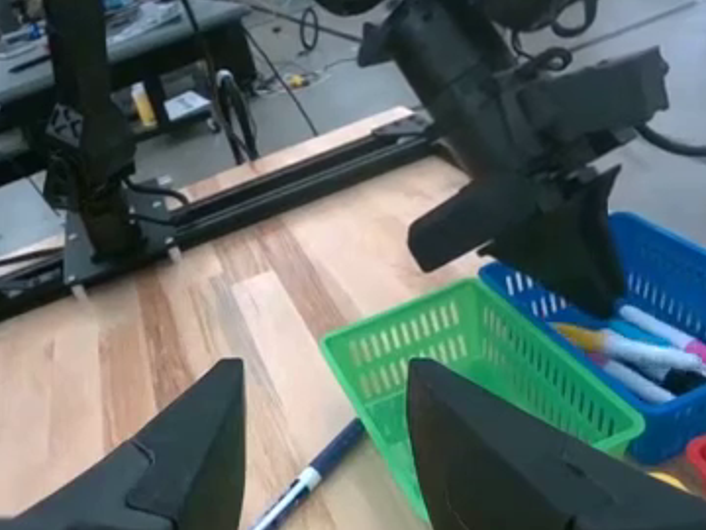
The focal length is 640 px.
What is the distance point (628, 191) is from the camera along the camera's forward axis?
7.219ft

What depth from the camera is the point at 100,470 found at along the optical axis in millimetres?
65

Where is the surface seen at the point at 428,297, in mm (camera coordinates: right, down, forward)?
(46, 21, 416)

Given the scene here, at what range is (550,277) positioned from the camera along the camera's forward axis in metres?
0.376

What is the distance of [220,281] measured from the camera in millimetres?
598

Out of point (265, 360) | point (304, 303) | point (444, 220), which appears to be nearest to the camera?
point (444, 220)

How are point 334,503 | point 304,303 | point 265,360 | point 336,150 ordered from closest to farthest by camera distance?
point 334,503 → point 265,360 → point 304,303 → point 336,150

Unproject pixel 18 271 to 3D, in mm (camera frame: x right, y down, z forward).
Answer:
(-376, 8, 670)

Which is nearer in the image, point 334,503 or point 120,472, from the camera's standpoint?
point 120,472

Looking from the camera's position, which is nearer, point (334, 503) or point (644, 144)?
point (334, 503)

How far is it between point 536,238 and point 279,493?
0.683ft

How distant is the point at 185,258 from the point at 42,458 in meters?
0.268

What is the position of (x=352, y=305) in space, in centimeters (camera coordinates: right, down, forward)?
(-0.3, 3.3, 52.5)

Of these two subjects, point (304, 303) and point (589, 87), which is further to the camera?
point (304, 303)

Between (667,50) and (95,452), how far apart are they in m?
3.336

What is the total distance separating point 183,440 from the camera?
0.072 m

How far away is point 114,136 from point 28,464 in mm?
304

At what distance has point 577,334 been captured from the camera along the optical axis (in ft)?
1.412

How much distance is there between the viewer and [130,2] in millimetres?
1379

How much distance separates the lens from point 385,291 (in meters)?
0.532

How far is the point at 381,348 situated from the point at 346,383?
0.187ft

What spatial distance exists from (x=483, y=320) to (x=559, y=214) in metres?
0.098

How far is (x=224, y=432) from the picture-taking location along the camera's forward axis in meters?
0.079
